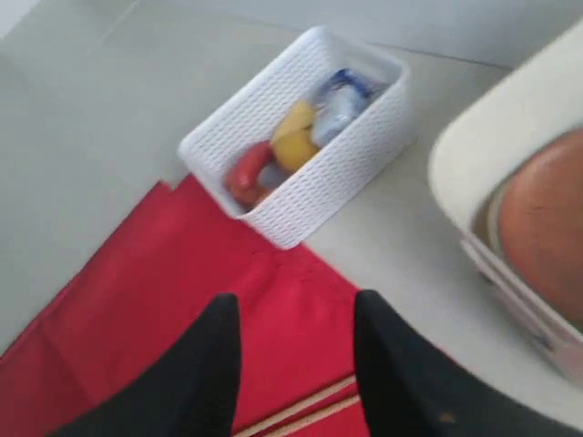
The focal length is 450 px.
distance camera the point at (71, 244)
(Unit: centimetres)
Looks like 60.2 cm.
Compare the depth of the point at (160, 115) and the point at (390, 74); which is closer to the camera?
The closer one is the point at (390, 74).
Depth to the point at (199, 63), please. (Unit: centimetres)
Somewhere near 70.6 cm.
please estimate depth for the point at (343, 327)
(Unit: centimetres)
That's 38.7 cm.
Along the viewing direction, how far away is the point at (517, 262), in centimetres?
Depth: 30.2 cm.
